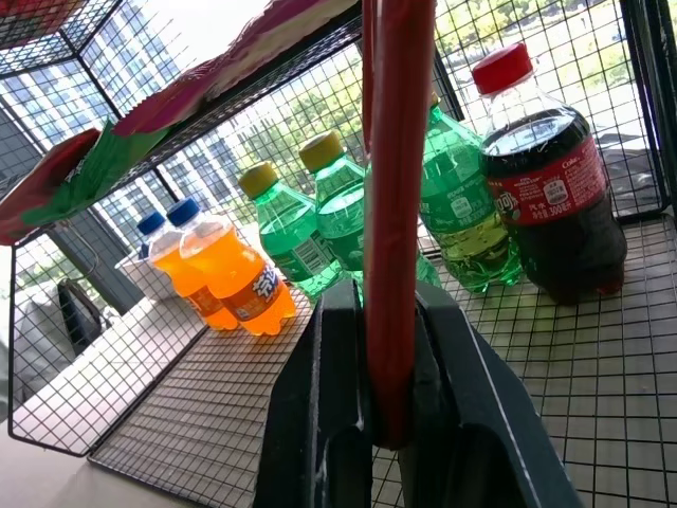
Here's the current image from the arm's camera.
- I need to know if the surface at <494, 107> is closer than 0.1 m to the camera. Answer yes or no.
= No.
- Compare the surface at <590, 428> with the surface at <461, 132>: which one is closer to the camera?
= surface at <590, 428>
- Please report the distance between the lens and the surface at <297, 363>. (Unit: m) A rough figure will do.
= 0.07
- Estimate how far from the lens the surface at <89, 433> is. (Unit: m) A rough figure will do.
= 0.45
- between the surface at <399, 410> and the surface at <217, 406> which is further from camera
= surface at <217, 406>
